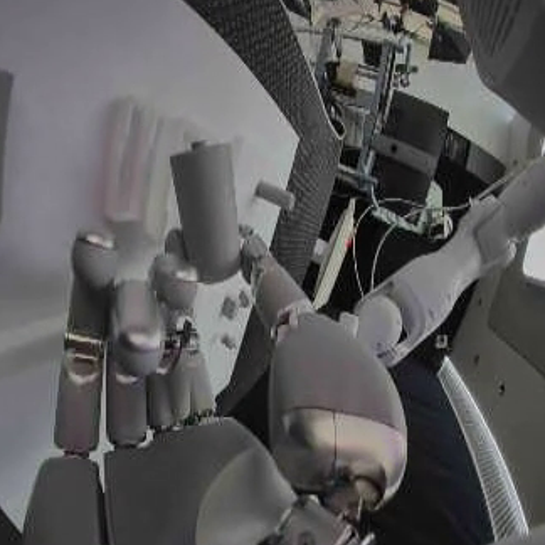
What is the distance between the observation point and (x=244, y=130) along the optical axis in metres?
0.197

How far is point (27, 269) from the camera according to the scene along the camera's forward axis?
0.067 m

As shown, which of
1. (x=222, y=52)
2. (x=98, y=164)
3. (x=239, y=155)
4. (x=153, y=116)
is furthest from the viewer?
(x=239, y=155)

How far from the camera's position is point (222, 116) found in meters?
0.166

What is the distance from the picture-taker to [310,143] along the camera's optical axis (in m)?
0.386

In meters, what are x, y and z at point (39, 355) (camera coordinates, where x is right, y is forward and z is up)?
(-0.131, 0.078, -0.038)

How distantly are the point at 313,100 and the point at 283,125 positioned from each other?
125 mm

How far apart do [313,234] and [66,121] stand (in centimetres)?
61.6

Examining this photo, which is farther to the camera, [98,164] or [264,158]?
[264,158]

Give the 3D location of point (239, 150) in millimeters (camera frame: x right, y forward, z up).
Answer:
(-27, 199, 92)

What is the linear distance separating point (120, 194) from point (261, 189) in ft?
0.524

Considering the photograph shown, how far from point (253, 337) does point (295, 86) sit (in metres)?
0.374

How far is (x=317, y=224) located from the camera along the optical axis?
0.646 metres

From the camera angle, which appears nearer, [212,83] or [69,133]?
[69,133]

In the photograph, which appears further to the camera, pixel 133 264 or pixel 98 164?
pixel 133 264

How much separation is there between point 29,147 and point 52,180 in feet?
0.061

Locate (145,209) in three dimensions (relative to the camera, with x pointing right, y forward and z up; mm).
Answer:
(-81, 129, 35)

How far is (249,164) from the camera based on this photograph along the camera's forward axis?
0.731ft

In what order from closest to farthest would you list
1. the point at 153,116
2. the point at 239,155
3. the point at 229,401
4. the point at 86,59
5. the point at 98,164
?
the point at 86,59, the point at 98,164, the point at 153,116, the point at 239,155, the point at 229,401

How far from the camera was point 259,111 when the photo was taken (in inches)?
8.33

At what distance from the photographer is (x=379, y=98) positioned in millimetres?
999

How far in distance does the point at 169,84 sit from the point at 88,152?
6.2 centimetres

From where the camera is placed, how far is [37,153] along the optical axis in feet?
0.194
